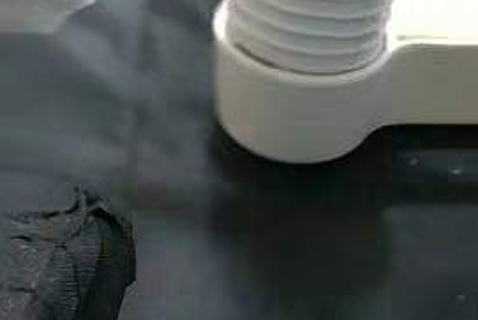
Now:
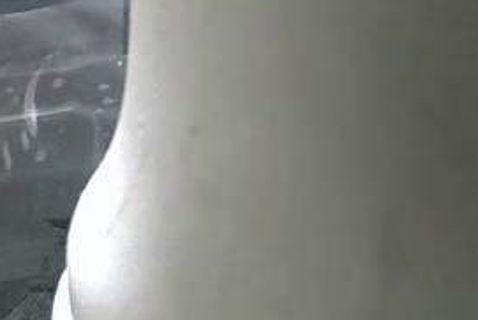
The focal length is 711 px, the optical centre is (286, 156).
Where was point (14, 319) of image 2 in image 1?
on the gripper
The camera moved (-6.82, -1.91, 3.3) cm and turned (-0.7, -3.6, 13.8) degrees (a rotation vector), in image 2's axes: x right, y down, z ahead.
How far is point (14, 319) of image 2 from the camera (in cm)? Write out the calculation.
In image 1: it moves with the camera, so can't triangulate
Depth by eye ~ 7.7 cm
